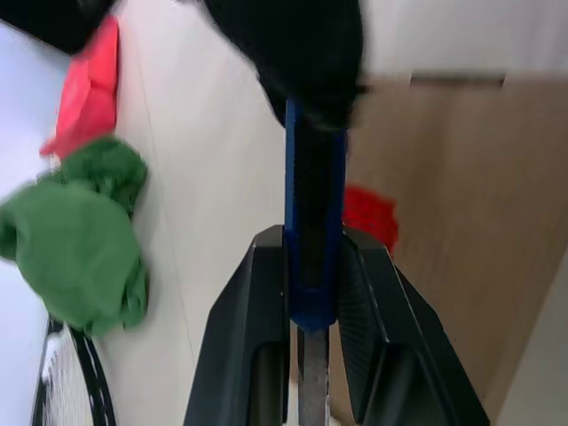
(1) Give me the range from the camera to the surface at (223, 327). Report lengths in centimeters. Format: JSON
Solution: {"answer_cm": 6}
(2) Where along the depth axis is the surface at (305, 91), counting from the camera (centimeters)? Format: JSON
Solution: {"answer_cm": 7}
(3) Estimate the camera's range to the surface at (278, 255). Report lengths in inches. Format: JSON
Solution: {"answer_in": 3}
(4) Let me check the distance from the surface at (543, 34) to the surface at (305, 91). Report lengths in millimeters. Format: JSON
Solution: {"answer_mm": 163}
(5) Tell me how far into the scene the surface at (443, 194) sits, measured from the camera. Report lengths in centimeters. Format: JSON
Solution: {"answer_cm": 16}
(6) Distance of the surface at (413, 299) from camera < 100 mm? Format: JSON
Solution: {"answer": true}
